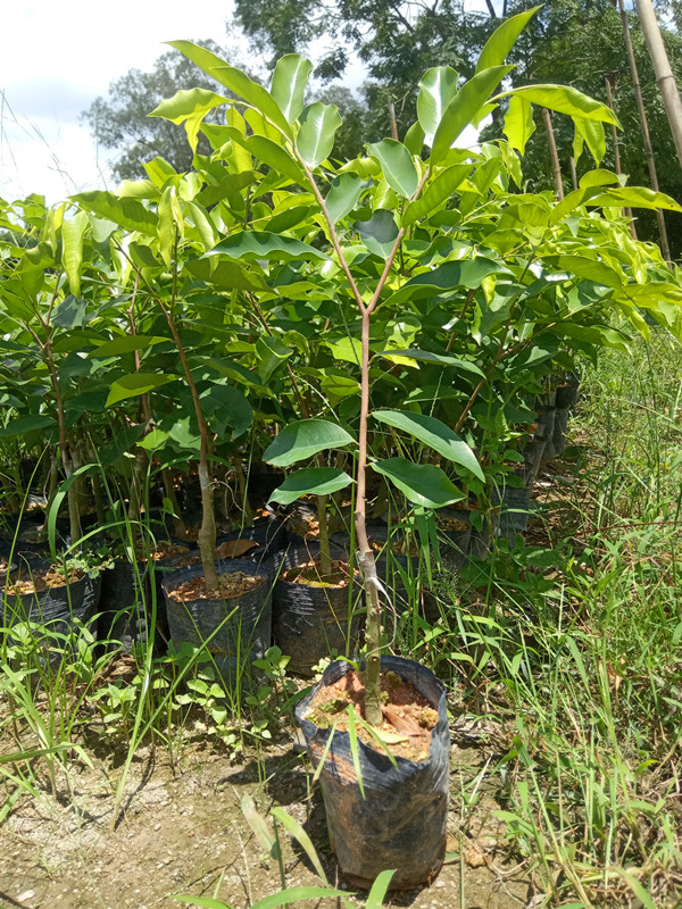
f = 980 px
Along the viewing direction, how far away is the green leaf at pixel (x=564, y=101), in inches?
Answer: 46.8 inches
